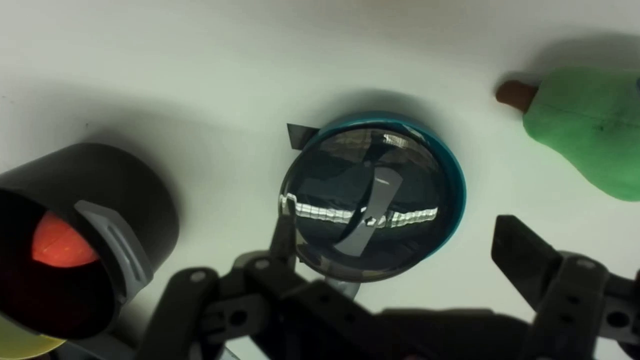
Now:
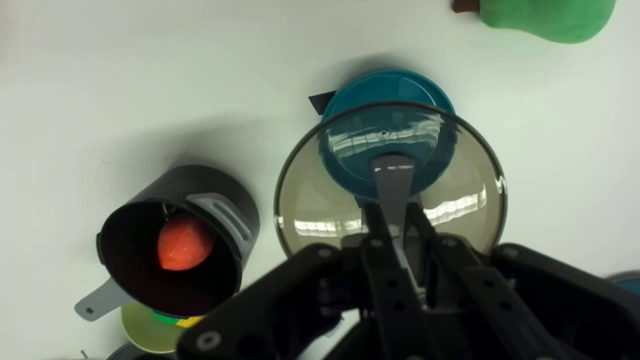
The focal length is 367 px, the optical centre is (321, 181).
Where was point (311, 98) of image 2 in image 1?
[290, 126]
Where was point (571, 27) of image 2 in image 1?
[625, 184]
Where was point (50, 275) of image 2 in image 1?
out of view
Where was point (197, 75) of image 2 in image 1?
[157, 43]
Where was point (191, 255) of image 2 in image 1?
[73, 257]
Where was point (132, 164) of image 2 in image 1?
[41, 114]
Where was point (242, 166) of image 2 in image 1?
[180, 169]
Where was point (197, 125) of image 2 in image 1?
[138, 102]
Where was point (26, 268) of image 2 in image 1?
out of view
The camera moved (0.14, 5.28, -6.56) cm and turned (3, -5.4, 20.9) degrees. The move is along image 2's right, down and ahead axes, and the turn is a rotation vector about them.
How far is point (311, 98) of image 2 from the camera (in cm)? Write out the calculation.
Same point in image 1: (290, 126)
Lens distortion: small
Corrected for the turn = (290, 126) rotated by (-3, 5.4, -20.9) degrees = (310, 154)
Shift in y = 154 - 98 = 56 px
Pixels from centre = 154 - 181 = -27 px
Depth = (focal length * move down - pixels from centre * move ahead) / shift = (367 * 5.28 - (-27) * (-6.56)) / 56 = (1937.76 - 177.12) / 56 = 1760.64 / 56 = 31.4 cm
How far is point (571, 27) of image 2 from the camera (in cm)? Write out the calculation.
Same point in image 1: (625, 184)
Lens distortion: small
Corrected for the turn = (625, 184) rotated by (-3, 5.4, -20.9) degrees = (668, 80)
Shift in x = 668 - 571 = 97 px
Pixels from centre = 668 - 321 = 347 px
Depth = (focal length * move right - pixels from centre * move ahead) / shift = (367 * 0.14 - 347 * (-6.56)) / 97 = (51.38 - (-2276.32)) / 97 = 2327.7 / 97 = 24.0 cm
